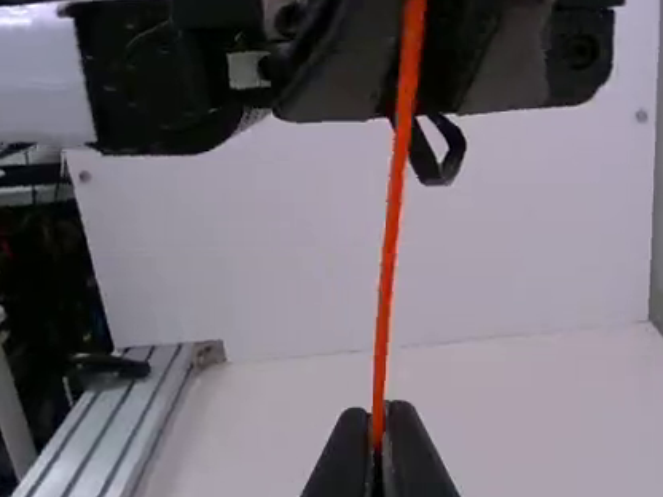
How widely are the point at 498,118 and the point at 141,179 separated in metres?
0.473

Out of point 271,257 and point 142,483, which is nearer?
point 142,483

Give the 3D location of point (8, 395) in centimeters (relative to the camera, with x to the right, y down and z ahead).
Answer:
(-59.6, 27.2, 121.3)

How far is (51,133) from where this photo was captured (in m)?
0.242

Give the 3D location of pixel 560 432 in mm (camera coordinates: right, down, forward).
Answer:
(259, 209, 704)

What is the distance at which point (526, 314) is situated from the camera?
886 millimetres

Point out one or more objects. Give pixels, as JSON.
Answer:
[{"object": "strap", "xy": [402, 137]}]

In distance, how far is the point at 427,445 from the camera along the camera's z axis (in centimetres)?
7.9

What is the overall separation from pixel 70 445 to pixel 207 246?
0.951 feet

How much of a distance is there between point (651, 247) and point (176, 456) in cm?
68.0

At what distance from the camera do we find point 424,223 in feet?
2.765

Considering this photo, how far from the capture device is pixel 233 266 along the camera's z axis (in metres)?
0.881

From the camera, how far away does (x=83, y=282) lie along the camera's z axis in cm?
196.2

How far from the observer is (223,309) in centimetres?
90.7

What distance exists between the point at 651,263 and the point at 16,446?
3.813 feet

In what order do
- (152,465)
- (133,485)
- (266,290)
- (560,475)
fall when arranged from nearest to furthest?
(560,475) < (133,485) < (152,465) < (266,290)

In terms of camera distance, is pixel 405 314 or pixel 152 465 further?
pixel 405 314

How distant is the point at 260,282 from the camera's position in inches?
34.95
